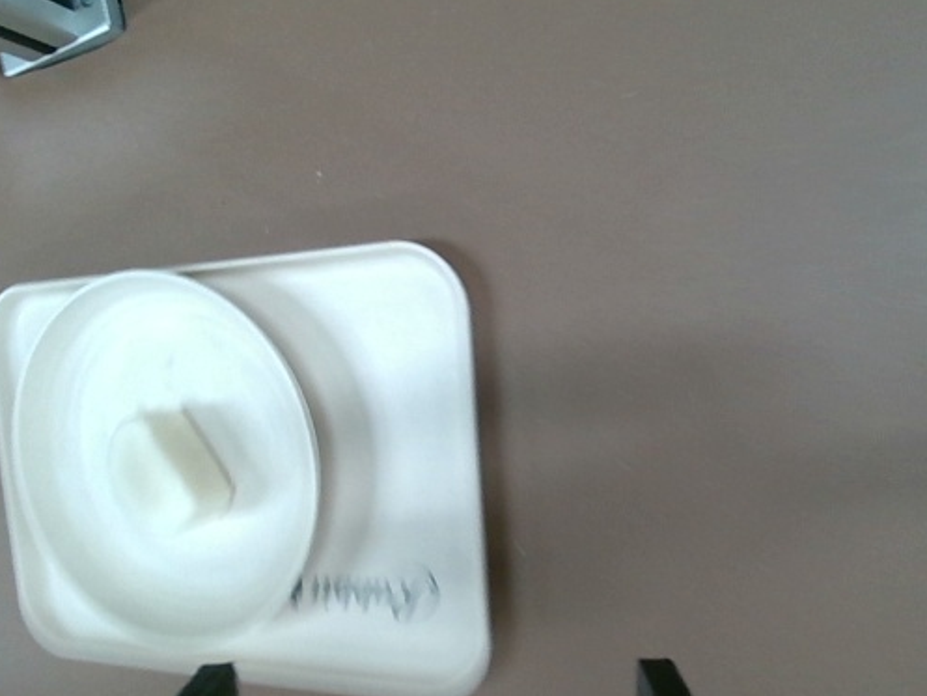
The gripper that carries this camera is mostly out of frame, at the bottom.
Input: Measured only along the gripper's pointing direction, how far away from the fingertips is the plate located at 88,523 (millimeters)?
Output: 264
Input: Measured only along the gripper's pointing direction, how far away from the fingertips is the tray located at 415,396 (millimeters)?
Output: 189
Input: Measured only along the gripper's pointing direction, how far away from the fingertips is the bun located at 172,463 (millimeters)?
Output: 203
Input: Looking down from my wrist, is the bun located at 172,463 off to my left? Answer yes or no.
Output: yes
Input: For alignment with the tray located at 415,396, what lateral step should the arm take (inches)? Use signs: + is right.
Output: -0.8
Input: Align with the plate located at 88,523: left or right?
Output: left
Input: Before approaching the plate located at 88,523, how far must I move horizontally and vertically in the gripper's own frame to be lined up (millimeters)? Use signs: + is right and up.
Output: (-224, -35)
